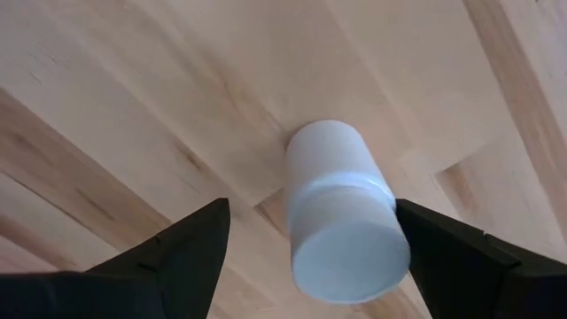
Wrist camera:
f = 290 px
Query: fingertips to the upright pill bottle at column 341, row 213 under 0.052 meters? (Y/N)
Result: Y.
